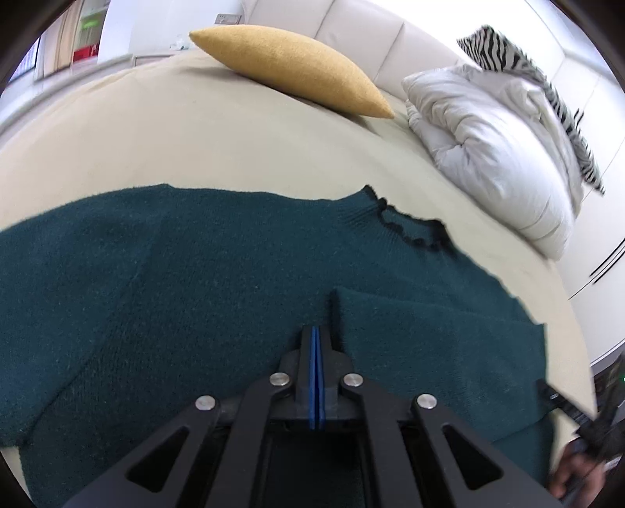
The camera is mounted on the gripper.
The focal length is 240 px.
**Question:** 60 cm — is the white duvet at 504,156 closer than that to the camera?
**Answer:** yes

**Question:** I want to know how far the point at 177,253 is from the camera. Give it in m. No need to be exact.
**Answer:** Its depth is about 0.10 m.

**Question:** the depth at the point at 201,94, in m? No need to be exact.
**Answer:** Maybe 0.24 m.

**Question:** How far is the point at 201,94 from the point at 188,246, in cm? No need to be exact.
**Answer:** The distance is about 29 cm.

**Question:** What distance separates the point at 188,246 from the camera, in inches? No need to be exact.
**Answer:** Roughly 4 in.

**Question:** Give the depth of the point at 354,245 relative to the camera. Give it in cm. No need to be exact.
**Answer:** Looks like 16 cm.

